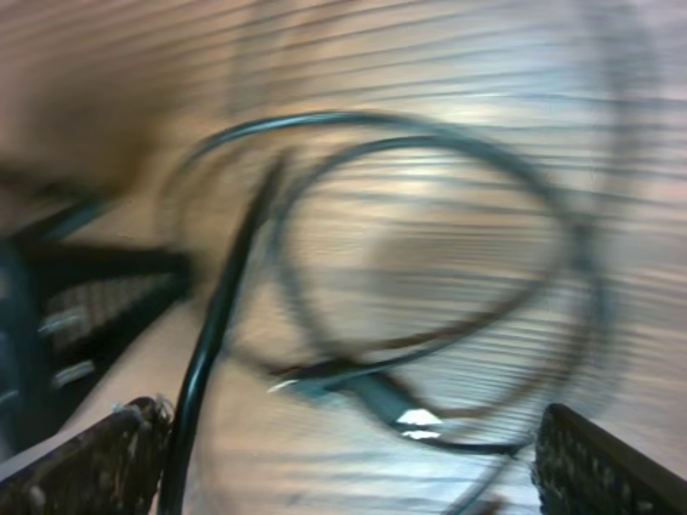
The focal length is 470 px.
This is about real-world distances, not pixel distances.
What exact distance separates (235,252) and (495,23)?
0.15 m

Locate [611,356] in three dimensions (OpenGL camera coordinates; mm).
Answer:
(109, -40, -184)

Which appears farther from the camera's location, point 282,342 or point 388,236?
point 282,342

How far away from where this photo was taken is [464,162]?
190 mm

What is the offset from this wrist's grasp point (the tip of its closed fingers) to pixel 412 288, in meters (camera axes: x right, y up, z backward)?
(0.028, 0.021, -0.111)

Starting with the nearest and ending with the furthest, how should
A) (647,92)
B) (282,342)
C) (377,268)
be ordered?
1. (647,92)
2. (377,268)
3. (282,342)

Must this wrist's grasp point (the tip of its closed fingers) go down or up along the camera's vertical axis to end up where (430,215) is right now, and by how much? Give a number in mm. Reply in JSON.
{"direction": "up", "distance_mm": 53}

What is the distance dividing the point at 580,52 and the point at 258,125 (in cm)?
13.7

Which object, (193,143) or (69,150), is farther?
(69,150)

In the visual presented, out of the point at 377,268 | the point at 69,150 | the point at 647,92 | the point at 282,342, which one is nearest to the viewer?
the point at 647,92

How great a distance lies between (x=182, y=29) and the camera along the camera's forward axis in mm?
220

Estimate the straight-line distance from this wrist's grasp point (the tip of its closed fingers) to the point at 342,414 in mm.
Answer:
140

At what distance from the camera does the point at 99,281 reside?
0.16m

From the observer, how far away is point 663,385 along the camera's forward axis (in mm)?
180

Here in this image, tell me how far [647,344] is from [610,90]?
99 millimetres

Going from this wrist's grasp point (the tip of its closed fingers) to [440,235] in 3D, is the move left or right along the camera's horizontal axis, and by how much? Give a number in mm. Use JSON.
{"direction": "right", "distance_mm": 39}

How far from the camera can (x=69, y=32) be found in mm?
241

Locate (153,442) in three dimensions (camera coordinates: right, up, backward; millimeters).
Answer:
(-35, -34, -86)

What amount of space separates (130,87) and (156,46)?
2.5 centimetres

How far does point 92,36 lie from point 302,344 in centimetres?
18.8

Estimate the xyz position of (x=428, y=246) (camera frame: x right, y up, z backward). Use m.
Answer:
(0.037, 0.005, -0.201)

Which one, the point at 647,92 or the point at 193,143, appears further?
the point at 193,143

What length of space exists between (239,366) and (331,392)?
0.05 metres

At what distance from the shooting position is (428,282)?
203 millimetres

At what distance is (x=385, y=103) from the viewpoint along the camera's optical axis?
0.20m

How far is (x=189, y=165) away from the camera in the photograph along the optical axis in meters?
0.23

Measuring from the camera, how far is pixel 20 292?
0.437ft
